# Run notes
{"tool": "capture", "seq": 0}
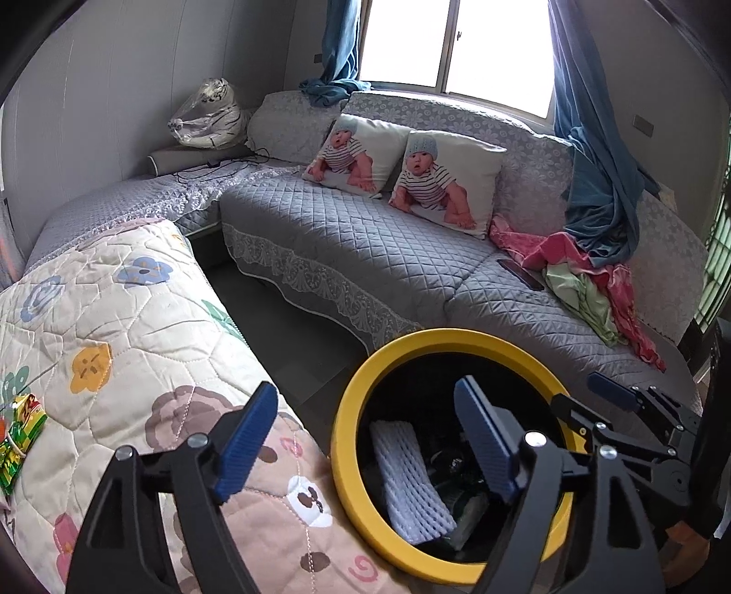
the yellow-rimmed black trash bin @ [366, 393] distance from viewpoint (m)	0.246
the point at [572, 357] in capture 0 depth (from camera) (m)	0.472
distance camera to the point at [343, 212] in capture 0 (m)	0.842
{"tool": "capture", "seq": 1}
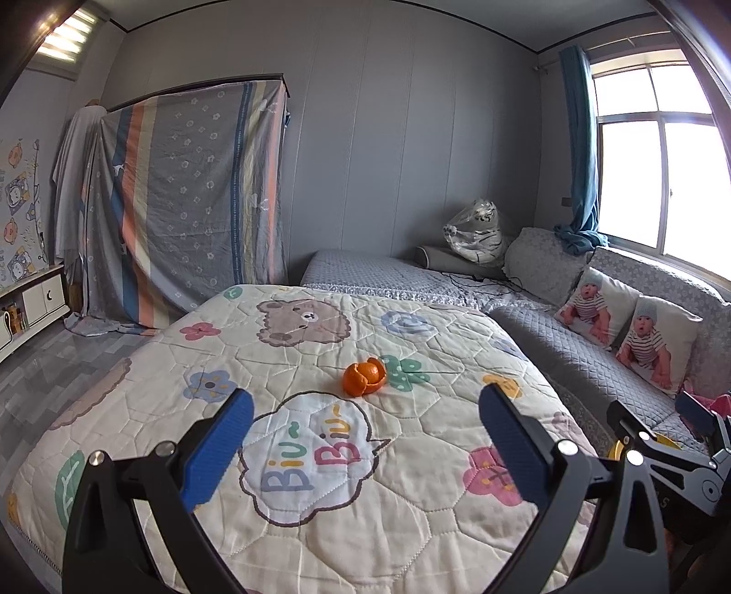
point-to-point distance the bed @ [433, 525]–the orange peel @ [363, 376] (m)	0.218
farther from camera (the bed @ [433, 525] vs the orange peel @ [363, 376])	orange peel
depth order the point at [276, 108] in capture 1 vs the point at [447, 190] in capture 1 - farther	point at [447, 190] in capture 1
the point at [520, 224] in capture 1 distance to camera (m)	2.249
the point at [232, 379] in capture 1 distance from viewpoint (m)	0.357
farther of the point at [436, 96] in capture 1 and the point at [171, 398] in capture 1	point at [436, 96] in capture 1
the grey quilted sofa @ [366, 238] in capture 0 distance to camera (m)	0.707
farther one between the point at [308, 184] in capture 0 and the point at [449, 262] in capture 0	point at [308, 184] in capture 0
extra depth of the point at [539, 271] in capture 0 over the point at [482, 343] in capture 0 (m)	0.440
